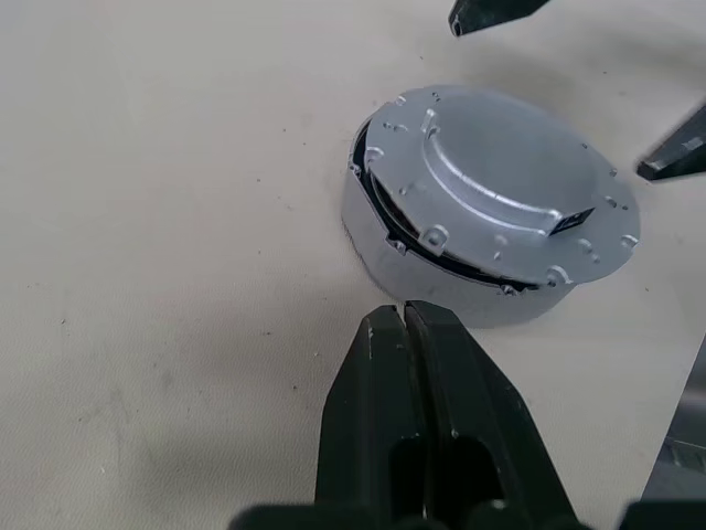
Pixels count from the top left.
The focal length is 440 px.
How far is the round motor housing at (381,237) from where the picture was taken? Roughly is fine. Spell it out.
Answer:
Five inches
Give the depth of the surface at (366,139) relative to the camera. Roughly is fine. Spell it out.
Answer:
Five inches
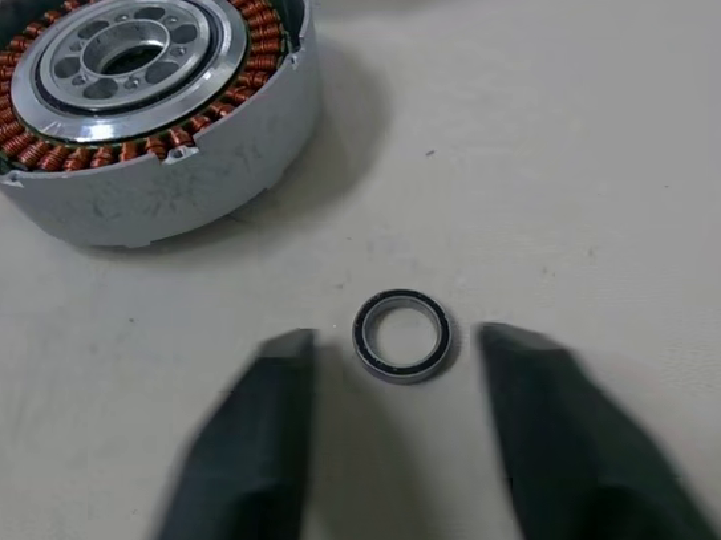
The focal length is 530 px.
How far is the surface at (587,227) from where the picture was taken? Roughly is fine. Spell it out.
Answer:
Five inches
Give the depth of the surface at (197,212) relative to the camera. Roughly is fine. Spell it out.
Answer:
Five inches
